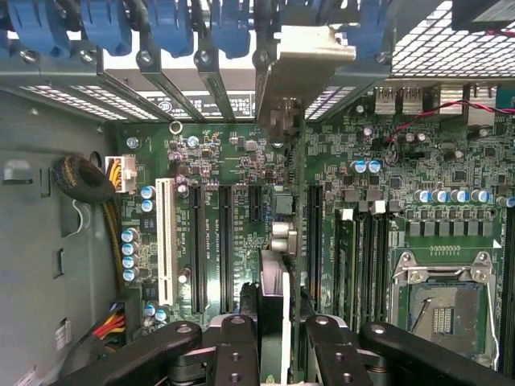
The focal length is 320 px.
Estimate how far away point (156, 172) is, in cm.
22.1
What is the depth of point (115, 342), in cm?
20.2
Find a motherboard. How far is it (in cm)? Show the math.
Location: (405, 219)
Edge pixels: (124, 228), (505, 240)
Size in pixels = √((505 − 124)² + (240 − 228)²) = 381 px
True size ≈ 27.2 cm
Depth = focal length × true size ÷ size in pixels = 320 × 27.2 ÷ 381 = 22.8 cm
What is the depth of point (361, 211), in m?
0.206
